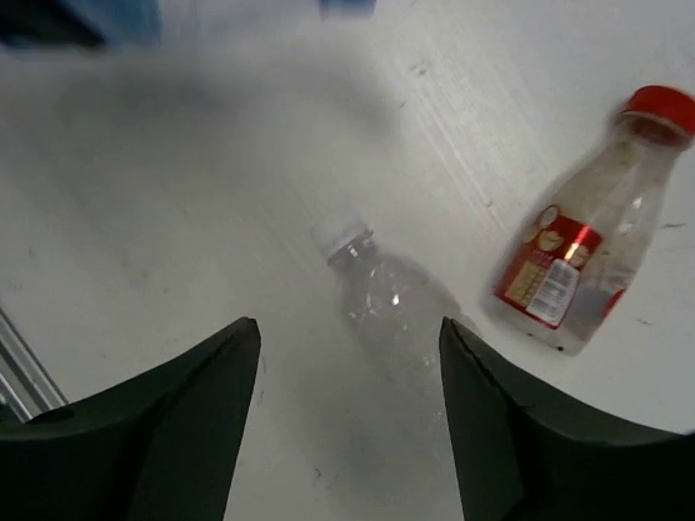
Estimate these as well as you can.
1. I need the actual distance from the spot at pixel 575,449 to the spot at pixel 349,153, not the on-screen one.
10.8 inches
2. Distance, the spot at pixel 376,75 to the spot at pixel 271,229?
4.6 inches
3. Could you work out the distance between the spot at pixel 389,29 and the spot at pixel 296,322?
7.6 inches
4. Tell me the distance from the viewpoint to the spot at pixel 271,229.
12.7 inches
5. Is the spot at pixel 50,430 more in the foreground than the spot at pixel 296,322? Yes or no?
yes
